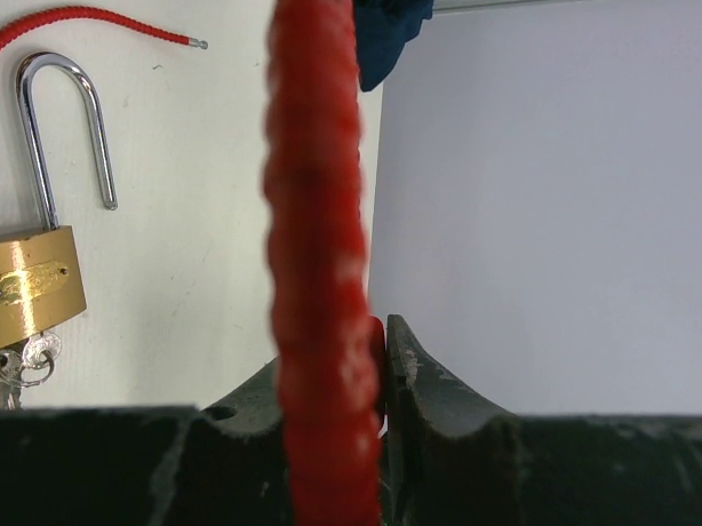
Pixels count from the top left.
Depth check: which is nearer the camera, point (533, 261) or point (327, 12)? Point (327, 12) is nearer.
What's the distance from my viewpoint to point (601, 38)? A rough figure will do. Around 70 cm.
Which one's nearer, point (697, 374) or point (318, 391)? It's point (318, 391).
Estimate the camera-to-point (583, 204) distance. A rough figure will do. Its depth is about 70 cm.
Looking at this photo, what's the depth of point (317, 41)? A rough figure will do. It's 6 cm away.
